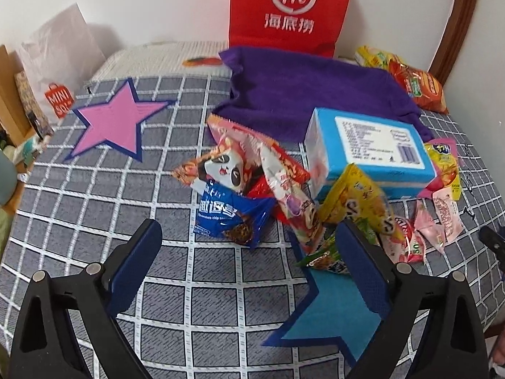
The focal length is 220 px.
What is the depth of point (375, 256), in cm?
7.2
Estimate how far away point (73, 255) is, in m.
0.152
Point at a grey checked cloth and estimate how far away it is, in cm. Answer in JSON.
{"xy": [211, 299], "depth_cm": 15.2}
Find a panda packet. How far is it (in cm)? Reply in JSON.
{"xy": [298, 209], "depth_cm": 17.8}
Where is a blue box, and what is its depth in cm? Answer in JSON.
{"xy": [386, 148], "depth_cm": 21.0}
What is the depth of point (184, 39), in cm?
47.2
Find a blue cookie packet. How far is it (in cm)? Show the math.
Location: (226, 214)
Opposite edges: (199, 206), (264, 224)
Apparent size = sqrt((264 - 199)^2 + (224 - 206)^2) = 67 px
Physical size ≈ 5.7 cm
Depth = focal length * physical size / apparent size = 220 * 5.7 / 67 = 18.7 cm
